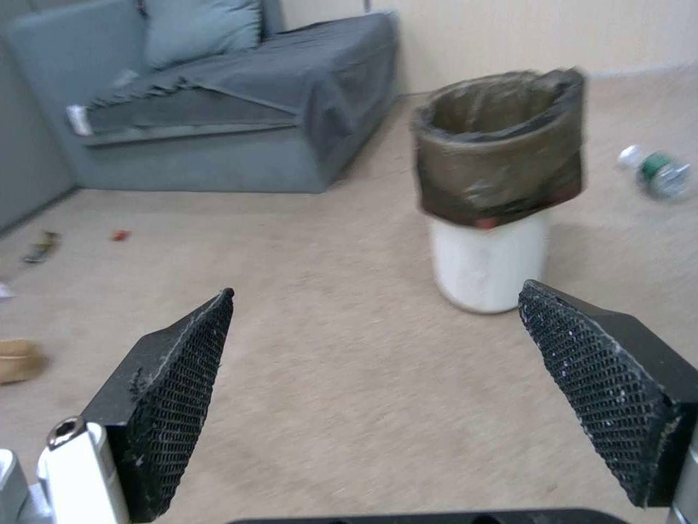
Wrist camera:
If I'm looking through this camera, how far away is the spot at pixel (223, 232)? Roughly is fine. About 106 centimetres.
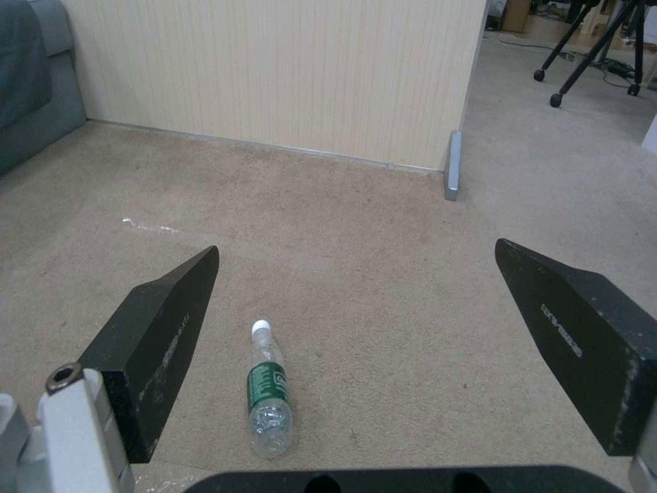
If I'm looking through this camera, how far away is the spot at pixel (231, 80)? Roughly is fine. About 101 centimetres.
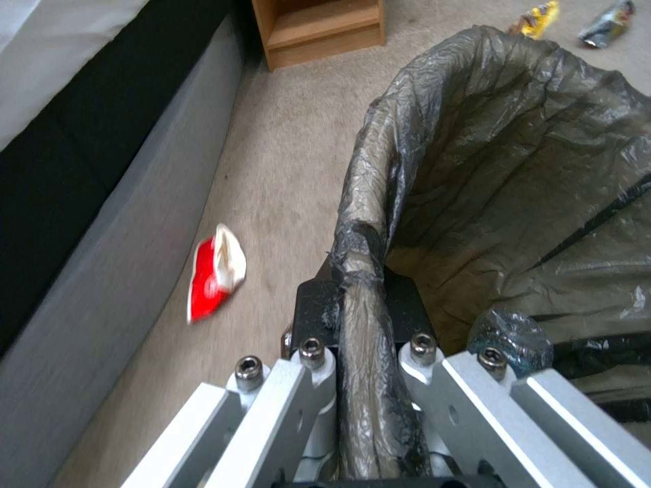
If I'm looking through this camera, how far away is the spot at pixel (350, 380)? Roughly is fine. About 9 centimetres.
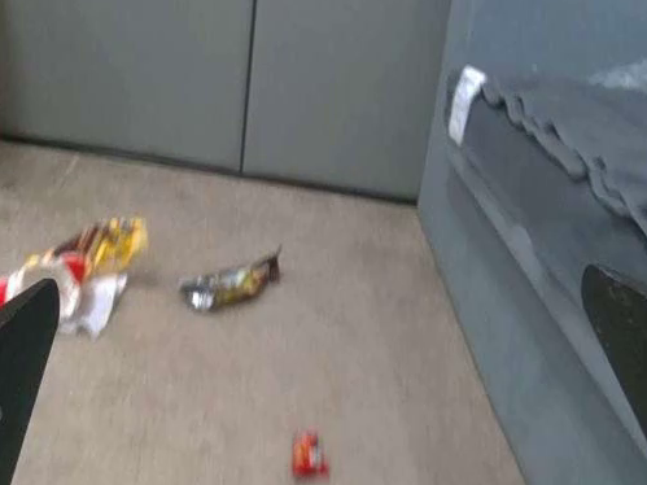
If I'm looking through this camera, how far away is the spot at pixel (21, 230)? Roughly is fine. About 102 centimetres.
